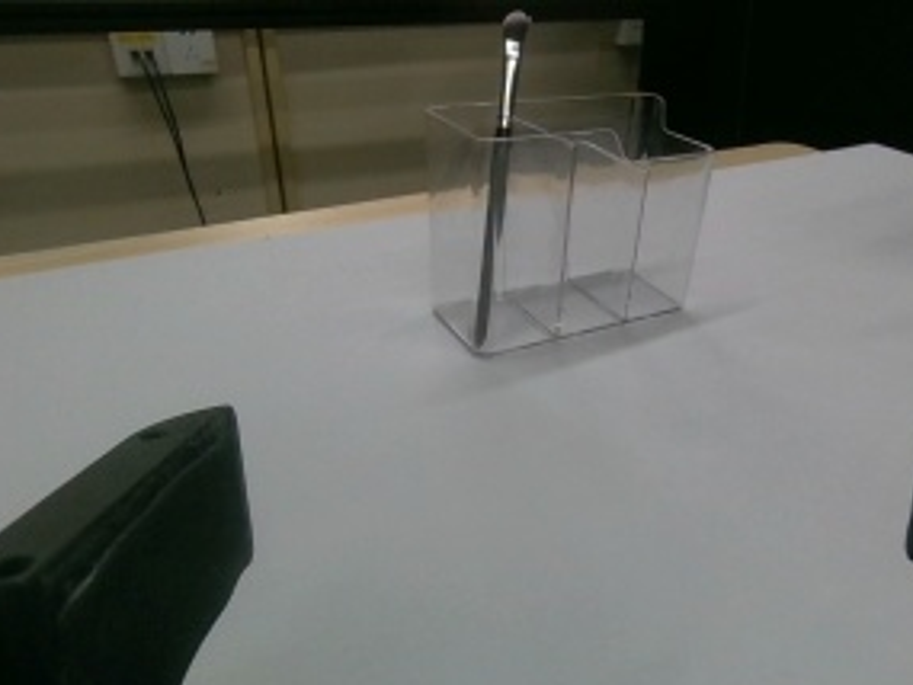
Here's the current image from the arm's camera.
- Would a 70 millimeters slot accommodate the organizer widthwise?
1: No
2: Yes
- 1
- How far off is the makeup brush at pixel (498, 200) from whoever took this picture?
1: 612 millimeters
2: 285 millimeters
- 2
